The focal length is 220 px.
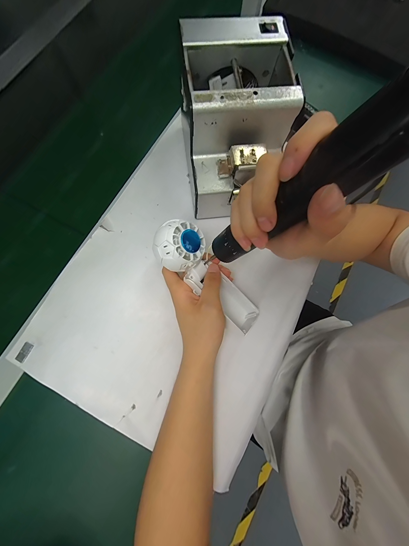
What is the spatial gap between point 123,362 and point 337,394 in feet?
0.913

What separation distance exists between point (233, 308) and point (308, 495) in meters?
0.208

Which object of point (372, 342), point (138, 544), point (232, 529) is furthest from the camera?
point (232, 529)

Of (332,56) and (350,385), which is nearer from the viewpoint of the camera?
(350,385)

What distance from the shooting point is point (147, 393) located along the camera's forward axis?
11.74 inches

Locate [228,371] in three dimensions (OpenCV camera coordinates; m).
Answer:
(0.033, 0.132, 0.294)

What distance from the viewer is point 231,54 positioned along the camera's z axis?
258 mm

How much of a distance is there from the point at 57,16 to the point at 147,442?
1.013 metres

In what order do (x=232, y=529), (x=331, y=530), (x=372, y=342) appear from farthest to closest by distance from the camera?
1. (x=232, y=529)
2. (x=372, y=342)
3. (x=331, y=530)

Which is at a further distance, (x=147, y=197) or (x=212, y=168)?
(x=147, y=197)

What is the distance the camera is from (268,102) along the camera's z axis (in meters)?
0.233

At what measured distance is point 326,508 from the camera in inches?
8.17

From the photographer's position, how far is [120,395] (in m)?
0.293

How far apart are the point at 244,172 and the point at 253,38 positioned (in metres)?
0.143

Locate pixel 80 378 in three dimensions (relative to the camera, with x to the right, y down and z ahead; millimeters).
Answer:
(-165, 140, 293)

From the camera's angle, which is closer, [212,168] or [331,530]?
[331,530]

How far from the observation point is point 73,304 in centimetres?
31.4

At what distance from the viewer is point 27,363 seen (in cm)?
29.4

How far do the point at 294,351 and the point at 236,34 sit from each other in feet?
1.651

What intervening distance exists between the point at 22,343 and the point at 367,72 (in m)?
0.772

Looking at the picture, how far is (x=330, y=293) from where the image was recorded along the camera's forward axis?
1.130 meters

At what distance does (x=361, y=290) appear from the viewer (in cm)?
106.4

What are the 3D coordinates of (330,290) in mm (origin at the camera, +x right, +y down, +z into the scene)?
(647, 90, 1128)
